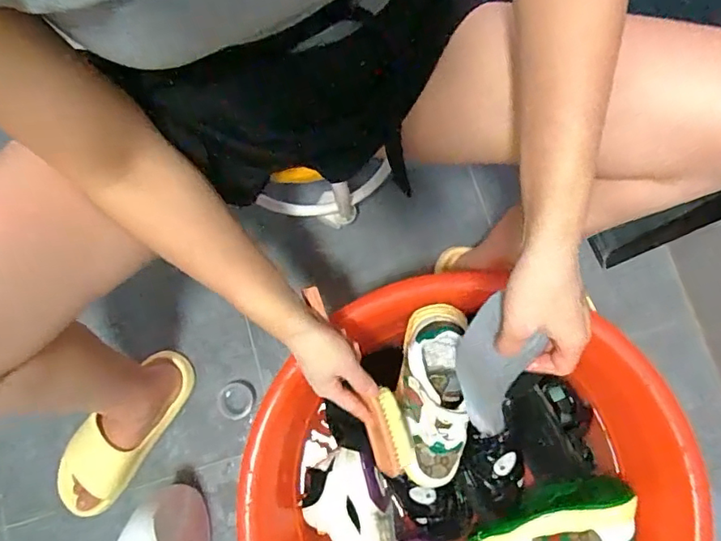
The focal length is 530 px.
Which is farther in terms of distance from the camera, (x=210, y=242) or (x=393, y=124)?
(x=393, y=124)

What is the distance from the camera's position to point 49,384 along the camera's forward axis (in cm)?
46.8

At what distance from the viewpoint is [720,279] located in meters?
0.716

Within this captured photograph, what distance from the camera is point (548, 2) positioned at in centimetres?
35.6

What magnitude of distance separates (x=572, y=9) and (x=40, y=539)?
0.916 m

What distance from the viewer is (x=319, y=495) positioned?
680 millimetres

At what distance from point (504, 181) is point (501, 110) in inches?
13.40

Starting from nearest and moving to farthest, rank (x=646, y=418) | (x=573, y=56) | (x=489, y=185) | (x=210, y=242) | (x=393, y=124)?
(x=573, y=56)
(x=210, y=242)
(x=393, y=124)
(x=646, y=418)
(x=489, y=185)

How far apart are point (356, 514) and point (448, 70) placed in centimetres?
53.4

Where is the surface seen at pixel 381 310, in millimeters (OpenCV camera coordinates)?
(27, 50, 662)

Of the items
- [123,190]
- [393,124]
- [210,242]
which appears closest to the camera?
[123,190]

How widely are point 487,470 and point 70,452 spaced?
568mm

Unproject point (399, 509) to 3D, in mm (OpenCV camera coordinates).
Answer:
(50, 303, 672)

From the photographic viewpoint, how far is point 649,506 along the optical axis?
0.629m

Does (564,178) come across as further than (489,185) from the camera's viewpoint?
No

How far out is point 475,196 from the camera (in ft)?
2.724

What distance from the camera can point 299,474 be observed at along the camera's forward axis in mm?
683

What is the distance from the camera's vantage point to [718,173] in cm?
41.9

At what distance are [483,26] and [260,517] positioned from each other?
0.569 m

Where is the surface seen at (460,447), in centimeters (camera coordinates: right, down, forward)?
(11.9, 21.0, 62.8)

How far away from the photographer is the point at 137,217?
0.425 m

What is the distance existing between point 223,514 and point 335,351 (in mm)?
385

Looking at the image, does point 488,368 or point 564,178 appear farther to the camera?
point 488,368
